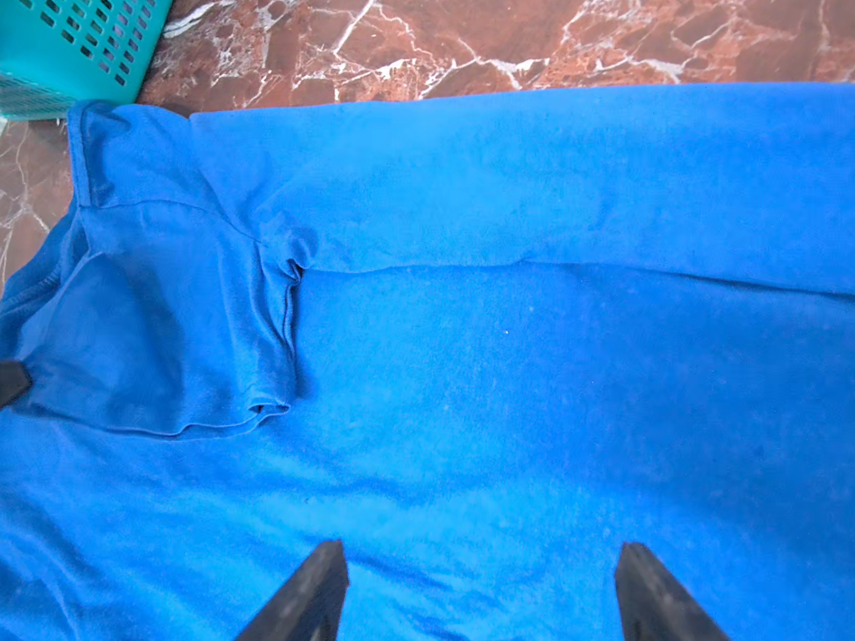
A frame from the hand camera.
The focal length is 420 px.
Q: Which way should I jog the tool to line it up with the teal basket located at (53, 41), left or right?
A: left
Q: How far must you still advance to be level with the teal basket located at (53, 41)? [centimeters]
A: 29.6 centimeters
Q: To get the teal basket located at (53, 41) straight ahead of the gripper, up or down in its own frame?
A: up
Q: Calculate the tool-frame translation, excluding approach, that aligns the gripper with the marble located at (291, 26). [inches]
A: left: 5.4 inches, then up: 5.3 inches
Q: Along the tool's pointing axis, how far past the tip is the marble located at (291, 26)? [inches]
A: 12.7 inches
